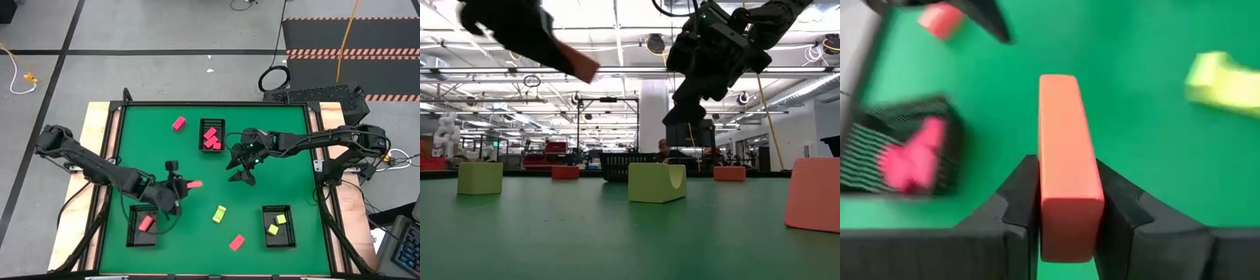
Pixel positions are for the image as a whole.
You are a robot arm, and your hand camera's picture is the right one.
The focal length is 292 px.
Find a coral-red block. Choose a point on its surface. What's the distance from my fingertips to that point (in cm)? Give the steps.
Where the fingertips would meet: pixel (1060, 172), depth ≈ 11.0 cm
Coral-red block: pixel (1063, 136), depth ≈ 9.4 cm
Ahead = object depth − fingertip depth = 9.4 − 11.0 = -1.6 cm
Right of the fingertips ≈ 0.0 cm
Down from the fingertips ≈ -1.4 cm
Total distance = √(ahead² + right² + down²) = √((-1.6)² + 0.0² + (-1.4)²) = 2.1 cm
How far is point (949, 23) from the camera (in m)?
0.432
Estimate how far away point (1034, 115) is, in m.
0.309
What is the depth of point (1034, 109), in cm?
31.1
